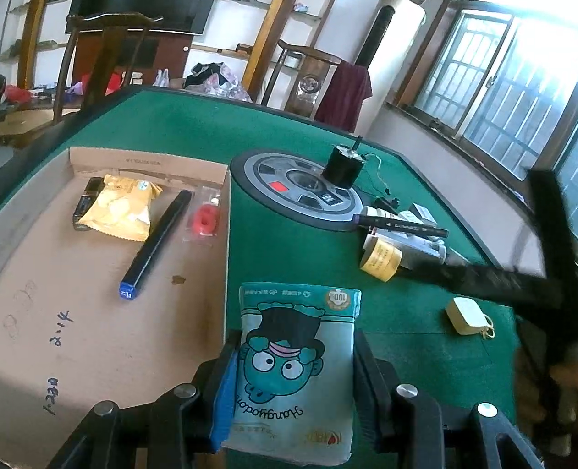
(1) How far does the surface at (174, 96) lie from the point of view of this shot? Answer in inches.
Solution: 24.3 in
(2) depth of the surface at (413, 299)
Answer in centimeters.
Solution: 29.5 cm
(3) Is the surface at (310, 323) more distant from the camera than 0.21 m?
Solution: no
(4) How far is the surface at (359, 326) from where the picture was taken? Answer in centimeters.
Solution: 23.6 cm
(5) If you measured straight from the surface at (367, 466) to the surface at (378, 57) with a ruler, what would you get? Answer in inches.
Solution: 84.6 in
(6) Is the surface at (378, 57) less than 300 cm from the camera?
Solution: yes
